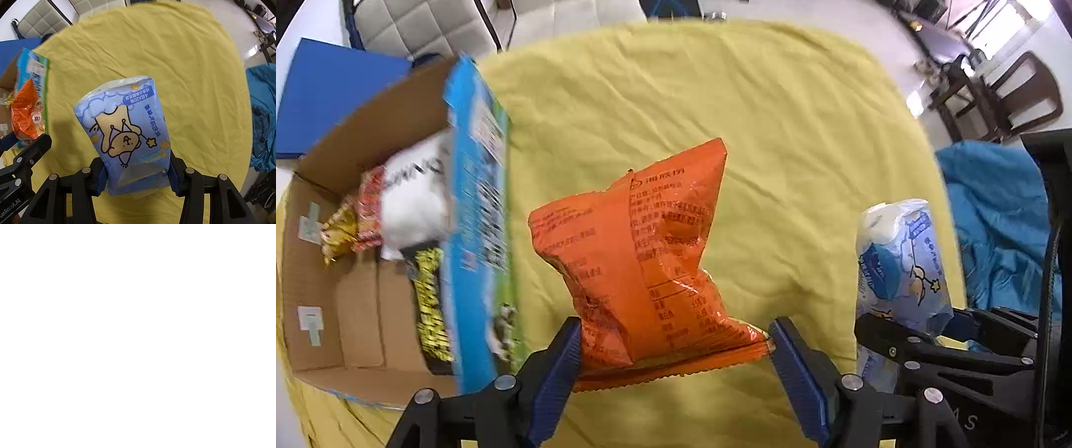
<question>Let me know the depth of the blue tissue pack at 127,133. Roughly is fine.</question>
<answer>About 77 mm</answer>
<question>How far away from the viewer does point 159,176 sit? Roughly is fine.</question>
<answer>About 85 mm</answer>
<question>From where this photo was taken, how far away is point 204,67? Roughly is fine.</question>
<answer>About 181 mm</answer>
<question>How long would a straight line from the blue tissue pack at 127,133 to point 136,19 be? Roughly is fine.</question>
<answer>About 270 mm</answer>
<question>Is point 93,53 more distant from the camera than 440 mm? Return a boolean.</question>
<answer>False</answer>
